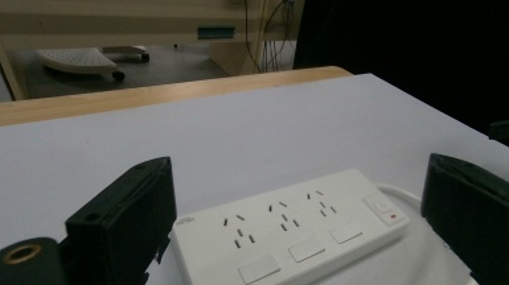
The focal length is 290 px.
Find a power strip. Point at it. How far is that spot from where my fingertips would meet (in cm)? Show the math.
Where the fingertips would meet: at (293, 170), depth ≈ 11.4 cm
Power strip: at (263, 243), depth ≈ 23.2 cm
Ahead = object depth - fingertip depth = 23.2 - 11.4 = 11.8 cm
Right of the fingertips ≈ -1.4 cm
Down from the fingertips ≈ 6.7 cm
Straight-line distance = sqrt(ahead^2 + right^2 + down^2) = sqrt(11.8^2 + (-1.4)^2 + 6.7^2) = 13.6 cm
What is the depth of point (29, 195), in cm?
25.8
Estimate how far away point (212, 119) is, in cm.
40.9
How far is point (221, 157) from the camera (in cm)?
34.7
